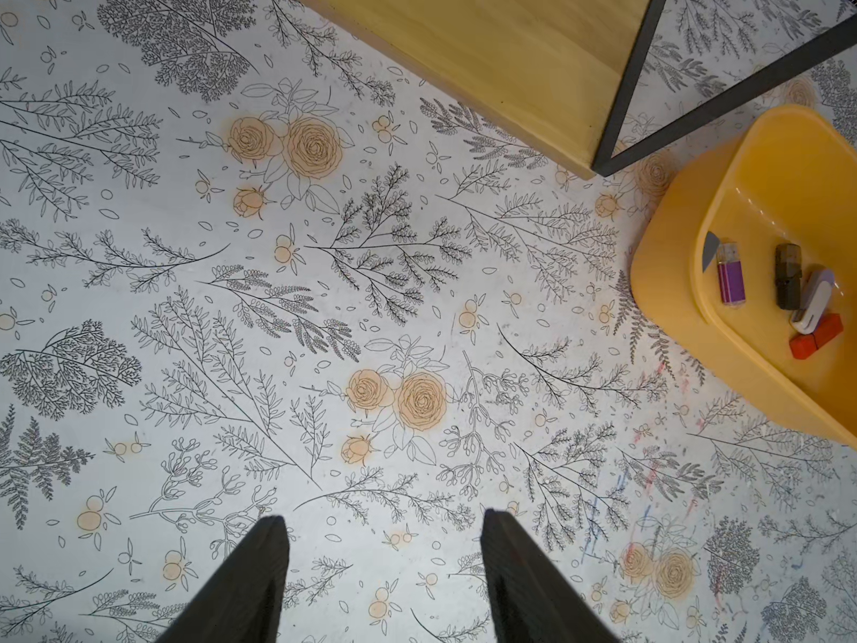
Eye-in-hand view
[request] How far do the arm's fingertips sit from the yellow storage box near 785,186 in centimeters? Format: JSON
[reply] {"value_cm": 40.6}
[request] am i left of the purple flash drive near 728,260
Format: JSON
[reply] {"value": true}
[request] how much further does the gripper need to advance to be level with the purple flash drive near 728,260
Answer in centimeters. Format: JSON
[reply] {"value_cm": 22.7}
